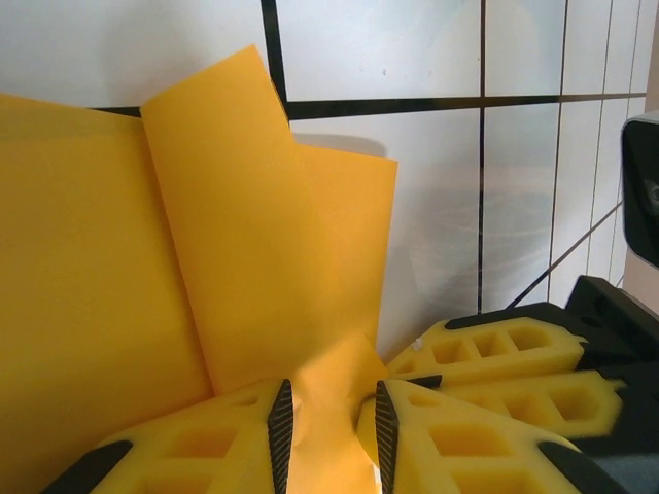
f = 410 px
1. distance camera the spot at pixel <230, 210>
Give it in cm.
Estimated at 8 centimeters.
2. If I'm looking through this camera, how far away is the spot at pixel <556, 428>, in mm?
92 millimeters, roughly.
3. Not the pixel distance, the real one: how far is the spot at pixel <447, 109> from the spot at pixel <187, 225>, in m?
They're about 0.10 meters apart.
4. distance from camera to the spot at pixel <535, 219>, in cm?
It's 22 centimeters away.
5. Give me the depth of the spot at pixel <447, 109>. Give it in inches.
Looks like 5 inches.
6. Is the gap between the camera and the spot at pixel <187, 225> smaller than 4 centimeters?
nope
